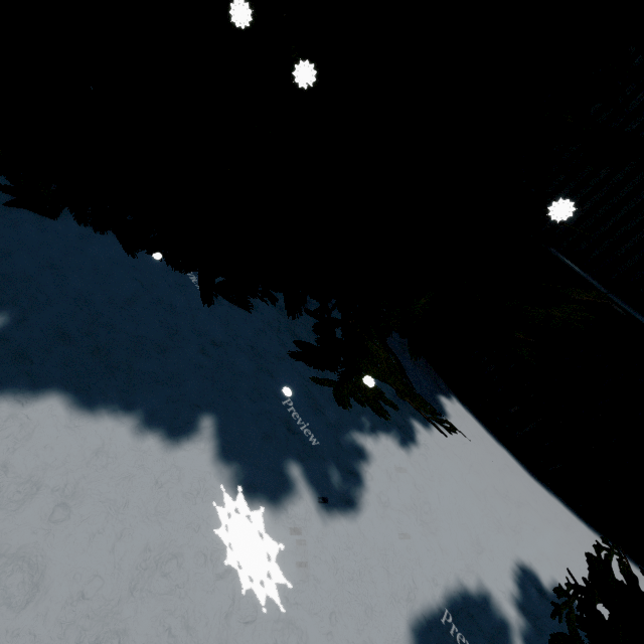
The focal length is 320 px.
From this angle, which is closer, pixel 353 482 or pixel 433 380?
pixel 353 482

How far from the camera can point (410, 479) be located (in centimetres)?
401

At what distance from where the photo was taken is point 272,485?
120 inches

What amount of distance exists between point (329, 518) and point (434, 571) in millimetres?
1281

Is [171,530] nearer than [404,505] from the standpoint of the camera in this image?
Yes

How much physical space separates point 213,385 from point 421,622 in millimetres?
2944

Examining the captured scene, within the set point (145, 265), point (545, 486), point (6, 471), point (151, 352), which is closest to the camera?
point (6, 471)

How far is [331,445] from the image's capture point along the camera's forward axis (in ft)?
12.3

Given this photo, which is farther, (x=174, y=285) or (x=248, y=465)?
(x=174, y=285)

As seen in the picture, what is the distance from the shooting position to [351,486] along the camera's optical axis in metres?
3.50

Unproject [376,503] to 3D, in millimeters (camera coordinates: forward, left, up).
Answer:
(3533, -602, -1993)

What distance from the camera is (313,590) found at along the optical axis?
2.64 m

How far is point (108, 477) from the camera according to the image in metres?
2.45

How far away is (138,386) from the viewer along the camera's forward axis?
3051mm

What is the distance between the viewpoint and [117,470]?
2510mm

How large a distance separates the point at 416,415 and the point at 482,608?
2261 mm

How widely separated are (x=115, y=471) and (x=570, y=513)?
668 cm

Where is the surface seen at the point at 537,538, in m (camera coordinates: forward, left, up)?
(4.49, -3.01, -3.02)

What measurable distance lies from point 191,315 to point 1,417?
1.97 metres

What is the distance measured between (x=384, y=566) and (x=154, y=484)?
2.27 metres

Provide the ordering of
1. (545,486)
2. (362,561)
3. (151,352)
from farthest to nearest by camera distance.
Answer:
(545,486) → (151,352) → (362,561)

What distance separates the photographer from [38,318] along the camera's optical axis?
119 inches

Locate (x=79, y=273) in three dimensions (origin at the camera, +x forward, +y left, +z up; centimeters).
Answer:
(359, 270, 54)
